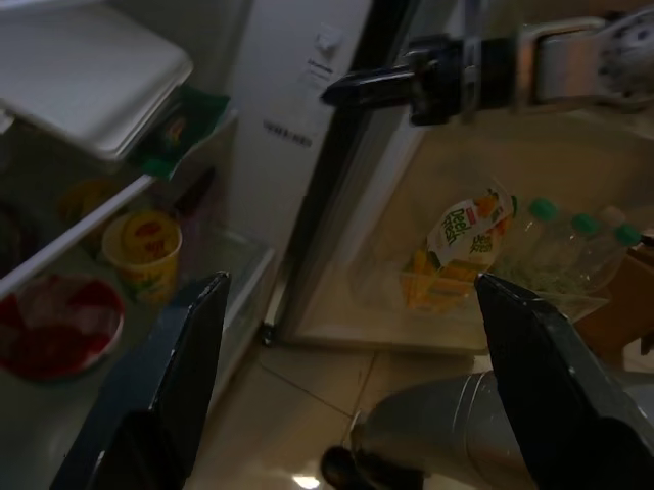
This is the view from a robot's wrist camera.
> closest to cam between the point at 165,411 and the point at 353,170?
The point at 165,411.
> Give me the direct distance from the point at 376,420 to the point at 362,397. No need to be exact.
Around 36 cm.
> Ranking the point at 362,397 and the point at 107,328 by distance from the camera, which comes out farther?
The point at 362,397.
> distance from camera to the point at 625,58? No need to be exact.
Around 26 cm.
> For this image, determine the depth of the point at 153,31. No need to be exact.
Around 49 cm.
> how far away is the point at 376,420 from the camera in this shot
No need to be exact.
Around 52 cm.
